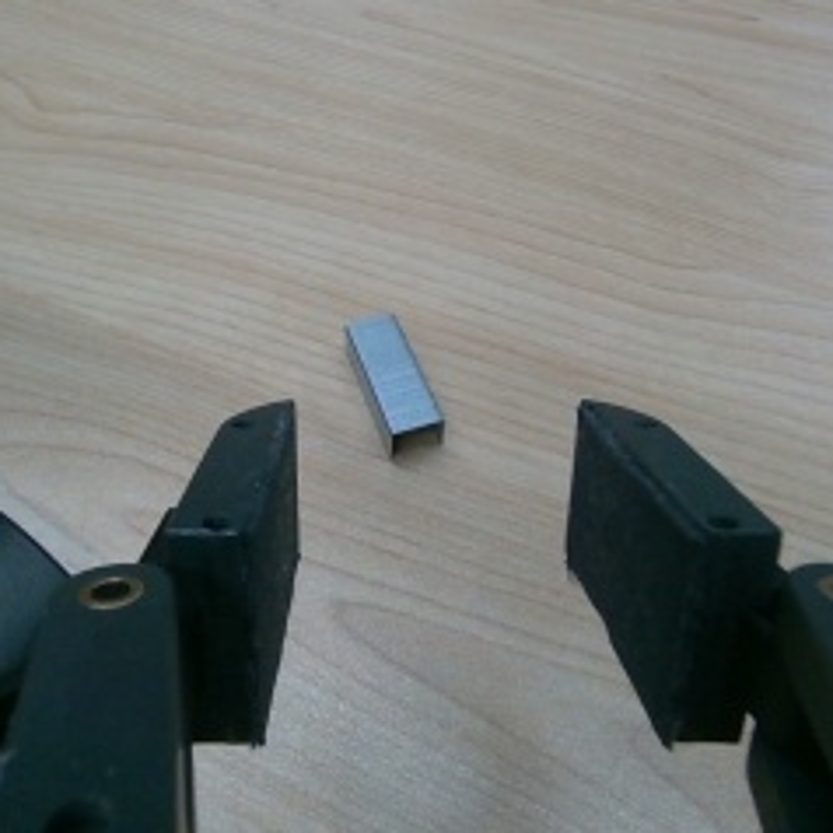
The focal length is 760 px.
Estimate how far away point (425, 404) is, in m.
0.169
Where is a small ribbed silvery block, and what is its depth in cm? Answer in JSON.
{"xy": [393, 379], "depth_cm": 17.4}
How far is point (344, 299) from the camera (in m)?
0.203
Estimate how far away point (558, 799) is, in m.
0.129
